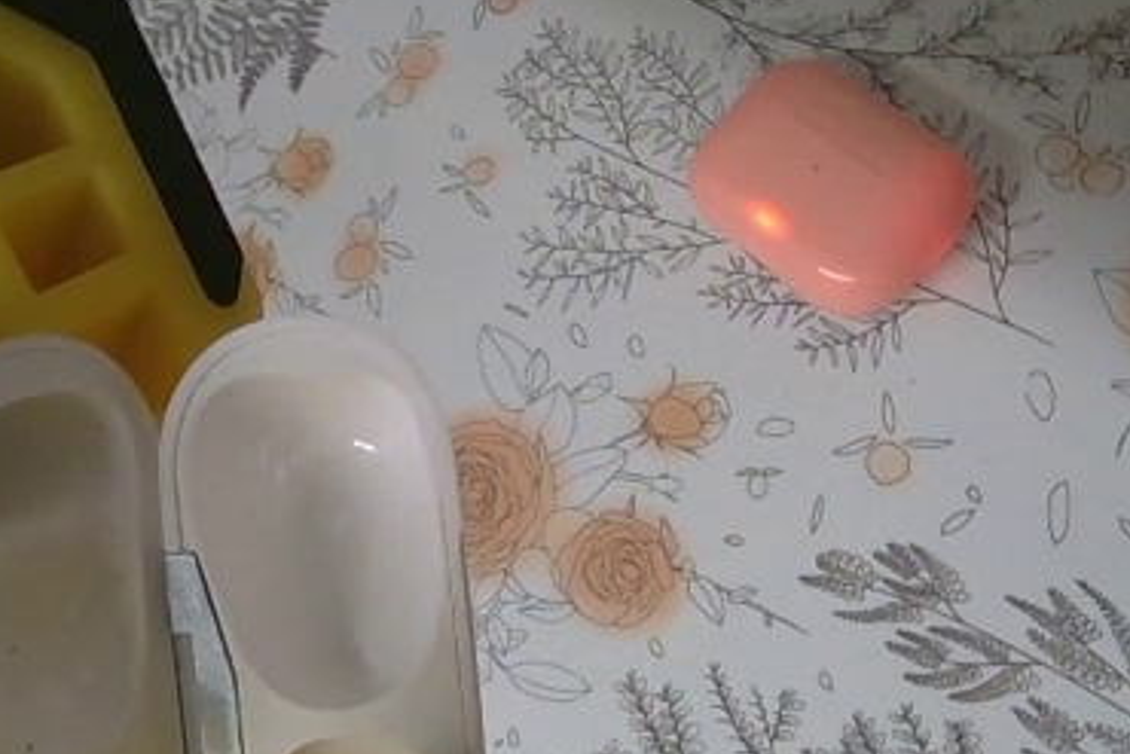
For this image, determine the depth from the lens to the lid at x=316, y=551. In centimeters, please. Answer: 9.0cm
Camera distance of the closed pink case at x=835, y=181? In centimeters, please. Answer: 25.7cm
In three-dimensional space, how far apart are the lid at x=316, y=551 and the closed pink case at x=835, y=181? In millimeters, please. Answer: 199mm
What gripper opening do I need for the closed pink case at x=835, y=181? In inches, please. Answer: 2.3in
